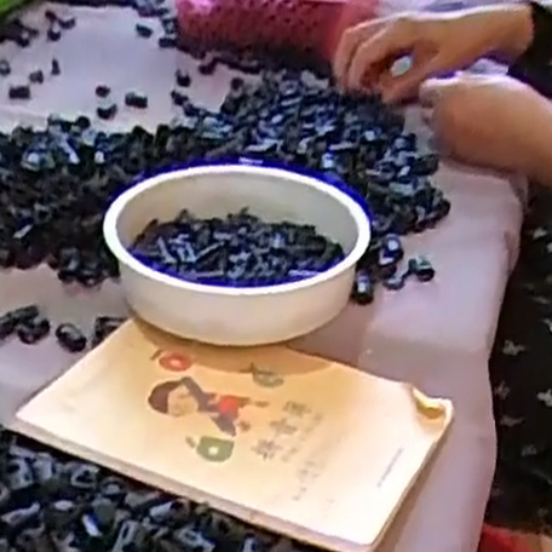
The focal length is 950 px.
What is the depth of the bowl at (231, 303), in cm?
62.7
